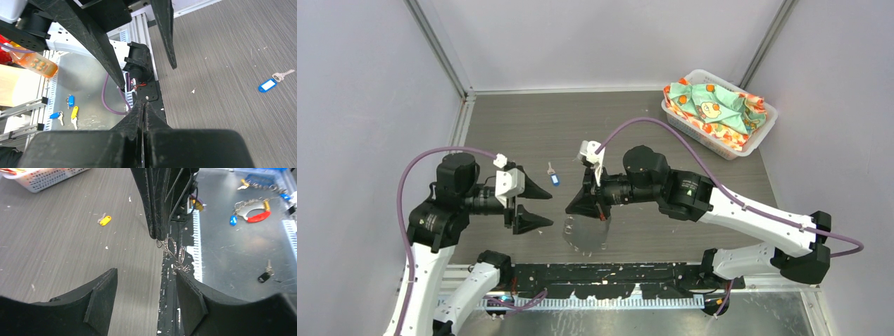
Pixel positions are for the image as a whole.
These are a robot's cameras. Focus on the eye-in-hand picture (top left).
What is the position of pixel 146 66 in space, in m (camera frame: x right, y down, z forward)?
(0.000, -0.054, 0.425)

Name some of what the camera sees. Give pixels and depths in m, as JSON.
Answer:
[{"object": "orange bottle", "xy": [33, 61], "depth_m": 0.607}, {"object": "blue key", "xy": [268, 84], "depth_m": 0.400}]

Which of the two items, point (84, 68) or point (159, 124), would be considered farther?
point (84, 68)

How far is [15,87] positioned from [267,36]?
1.83m

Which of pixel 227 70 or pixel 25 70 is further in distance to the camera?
pixel 25 70

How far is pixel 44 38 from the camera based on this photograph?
0.34 meters

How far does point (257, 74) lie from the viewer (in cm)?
42.2

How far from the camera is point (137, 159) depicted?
0.203 feet

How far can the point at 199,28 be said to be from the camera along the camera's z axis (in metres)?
0.54

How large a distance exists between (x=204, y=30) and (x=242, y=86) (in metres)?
0.23

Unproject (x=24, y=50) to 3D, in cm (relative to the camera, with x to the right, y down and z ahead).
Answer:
(-45.6, -13.3, 55.9)

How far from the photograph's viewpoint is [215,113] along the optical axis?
16.61 inches

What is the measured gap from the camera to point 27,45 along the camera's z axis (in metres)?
0.35

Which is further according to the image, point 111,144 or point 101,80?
point 101,80

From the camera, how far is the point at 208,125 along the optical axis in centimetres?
41.6

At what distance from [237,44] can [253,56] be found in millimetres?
62

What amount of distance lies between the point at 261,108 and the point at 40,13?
1.923 ft

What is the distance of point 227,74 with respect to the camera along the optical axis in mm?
450
